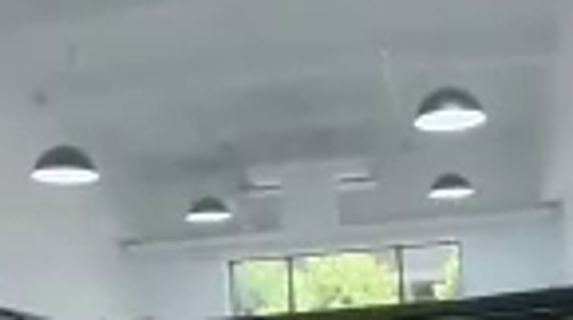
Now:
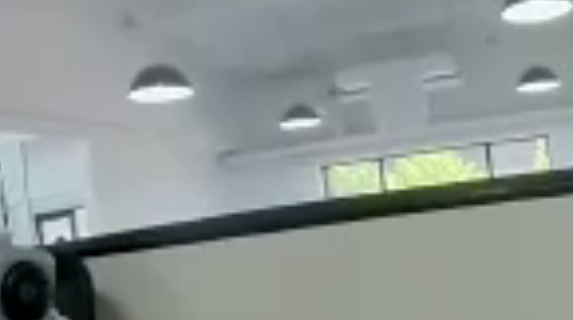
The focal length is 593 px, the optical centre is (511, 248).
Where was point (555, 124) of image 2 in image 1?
[466, 230]
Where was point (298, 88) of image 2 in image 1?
[209, 181]
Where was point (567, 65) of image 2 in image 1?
[479, 174]
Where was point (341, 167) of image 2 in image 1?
[249, 263]
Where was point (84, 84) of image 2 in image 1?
out of view
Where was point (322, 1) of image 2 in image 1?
[239, 96]
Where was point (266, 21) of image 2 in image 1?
[182, 111]
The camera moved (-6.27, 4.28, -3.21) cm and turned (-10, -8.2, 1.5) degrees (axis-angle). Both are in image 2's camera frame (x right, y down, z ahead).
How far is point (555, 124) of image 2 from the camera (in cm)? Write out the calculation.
Match in image 1: (466, 230)
Lens distortion: small
Without the rotation = (466, 230) rotated by (10, 8.2, -1.5) degrees = (549, 125)
Disparity in x = 549 - 555 = -6 px, too small to triangulate
Depth ≈ 594.4 cm
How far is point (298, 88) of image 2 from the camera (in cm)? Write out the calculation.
Match in image 1: (209, 181)
Lens distortion: too large to triangulate
Depth ≈ 609.2 cm
